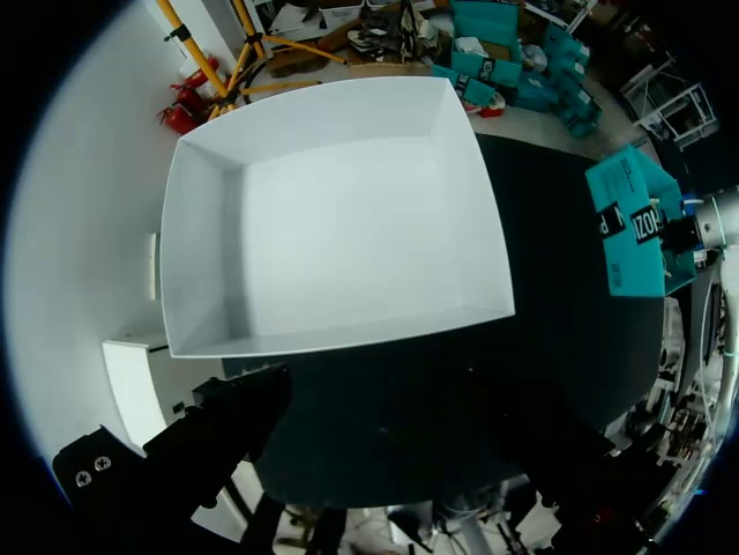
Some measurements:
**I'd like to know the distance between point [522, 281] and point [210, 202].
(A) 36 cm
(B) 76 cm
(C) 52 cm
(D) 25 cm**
C

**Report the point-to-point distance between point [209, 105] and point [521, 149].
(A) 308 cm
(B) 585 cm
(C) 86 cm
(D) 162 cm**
D

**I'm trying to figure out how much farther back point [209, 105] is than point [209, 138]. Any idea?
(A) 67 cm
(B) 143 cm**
A

